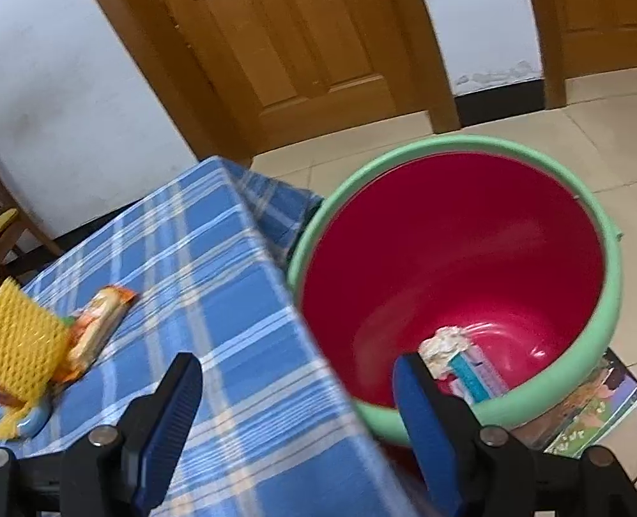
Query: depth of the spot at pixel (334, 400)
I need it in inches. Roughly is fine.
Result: Around 7 inches
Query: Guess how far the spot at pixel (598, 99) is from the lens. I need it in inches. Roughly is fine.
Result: Around 44 inches
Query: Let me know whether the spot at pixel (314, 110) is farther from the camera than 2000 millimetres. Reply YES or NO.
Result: NO
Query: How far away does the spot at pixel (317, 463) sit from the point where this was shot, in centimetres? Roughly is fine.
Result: Around 17 centimetres
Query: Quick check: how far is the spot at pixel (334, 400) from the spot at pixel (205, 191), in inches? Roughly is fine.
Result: Around 12 inches
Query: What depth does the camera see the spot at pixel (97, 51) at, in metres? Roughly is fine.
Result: Around 1.11 metres
